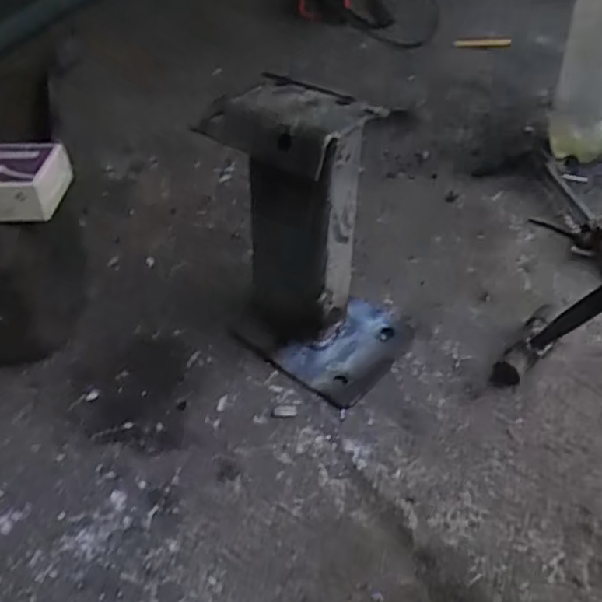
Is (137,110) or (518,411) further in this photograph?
(137,110)

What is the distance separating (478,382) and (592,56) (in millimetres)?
602

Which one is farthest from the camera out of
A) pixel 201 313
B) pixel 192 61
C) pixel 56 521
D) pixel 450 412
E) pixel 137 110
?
pixel 192 61

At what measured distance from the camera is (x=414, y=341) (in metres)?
0.664

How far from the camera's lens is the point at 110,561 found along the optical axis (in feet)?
1.640

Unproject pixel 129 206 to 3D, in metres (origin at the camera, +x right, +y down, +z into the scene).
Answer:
(-0.239, -0.132, 0.863)

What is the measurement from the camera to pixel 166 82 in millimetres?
1155

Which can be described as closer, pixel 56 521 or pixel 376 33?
pixel 56 521

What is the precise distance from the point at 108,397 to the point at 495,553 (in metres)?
0.384

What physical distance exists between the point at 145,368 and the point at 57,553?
19.5cm

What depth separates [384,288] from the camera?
0.727 m

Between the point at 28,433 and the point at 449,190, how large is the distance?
604 millimetres

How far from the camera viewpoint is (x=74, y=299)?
67.9 centimetres

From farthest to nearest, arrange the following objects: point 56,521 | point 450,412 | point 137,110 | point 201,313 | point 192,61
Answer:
point 192,61
point 137,110
point 201,313
point 450,412
point 56,521

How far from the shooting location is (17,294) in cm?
58.2

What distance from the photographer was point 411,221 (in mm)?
811

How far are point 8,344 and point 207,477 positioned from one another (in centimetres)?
24.9

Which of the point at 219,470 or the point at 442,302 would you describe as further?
the point at 442,302

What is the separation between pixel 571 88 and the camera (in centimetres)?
102.1

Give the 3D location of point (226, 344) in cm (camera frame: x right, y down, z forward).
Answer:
(-8.0, 4.7, 66.7)

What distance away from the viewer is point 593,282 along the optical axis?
73.5cm

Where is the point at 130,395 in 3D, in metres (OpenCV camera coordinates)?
(-0.170, 0.094, 0.616)

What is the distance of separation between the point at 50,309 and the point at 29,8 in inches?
27.70
